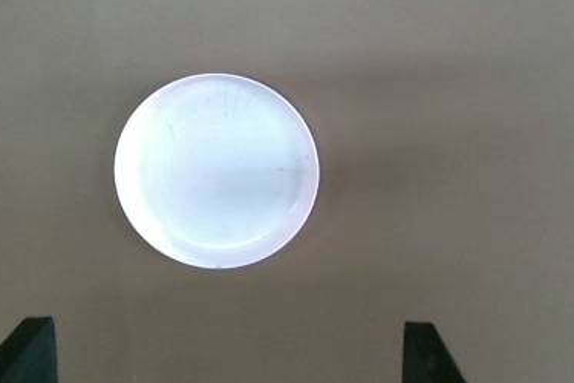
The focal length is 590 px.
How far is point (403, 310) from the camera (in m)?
0.587
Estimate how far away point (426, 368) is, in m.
0.125
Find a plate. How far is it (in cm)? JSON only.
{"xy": [215, 157], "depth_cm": 54.8}
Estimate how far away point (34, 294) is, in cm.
57.8
